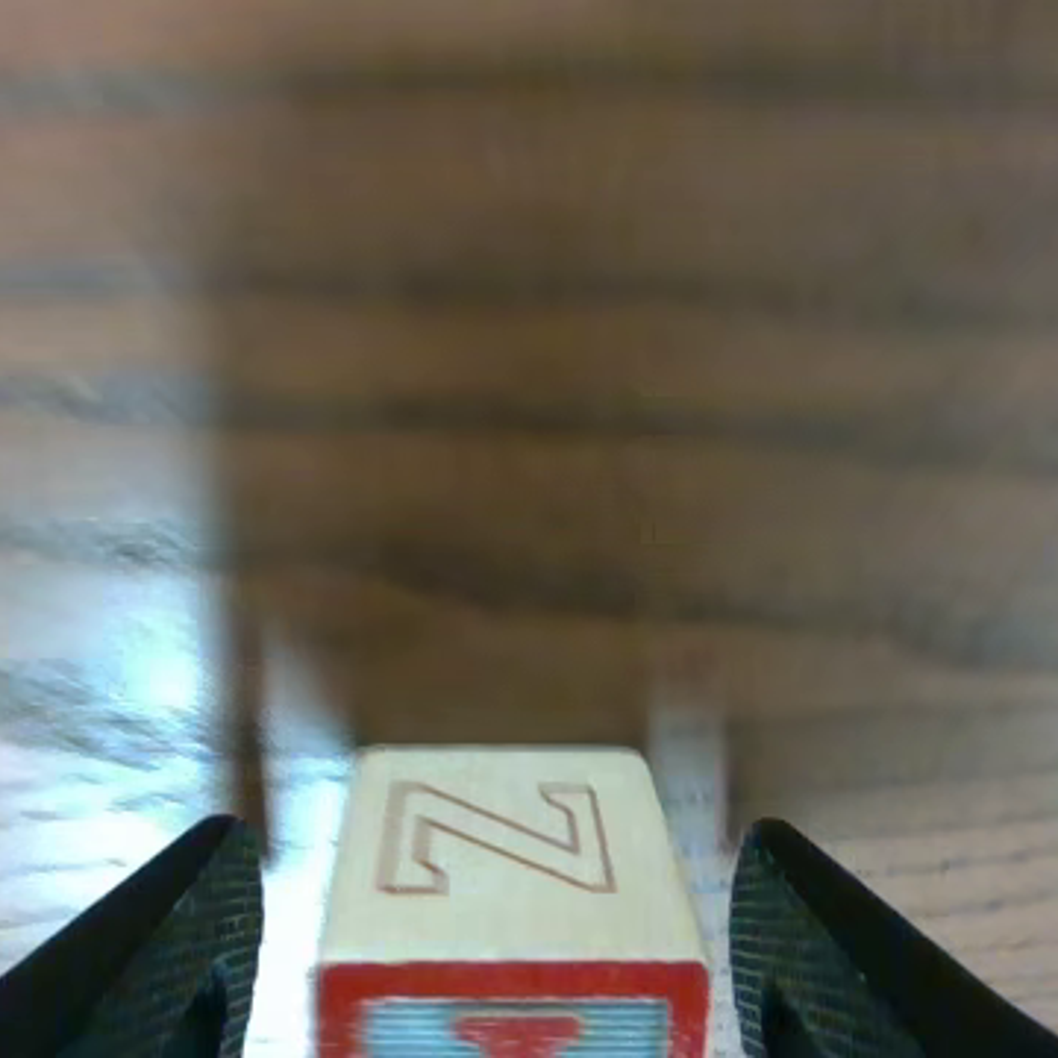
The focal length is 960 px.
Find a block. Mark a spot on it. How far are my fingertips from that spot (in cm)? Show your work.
Where the fingertips would meet: at (477, 868), depth ≈ 9.5 cm
Block: at (509, 930), depth ≈ 7.1 cm
Forward = object depth - fingertip depth = 7.1 - 9.5 = -2.4 cm
Right of the fingertips ≈ 0.3 cm
Down from the fingertips ≈ -0.4 cm
Distance = √(forward² + right² + down²) = √((-2.4)² + 0.3² + (-0.4)²) = 2.5 cm
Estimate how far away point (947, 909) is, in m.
0.10
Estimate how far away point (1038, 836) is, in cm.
10.2
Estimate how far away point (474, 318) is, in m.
0.09
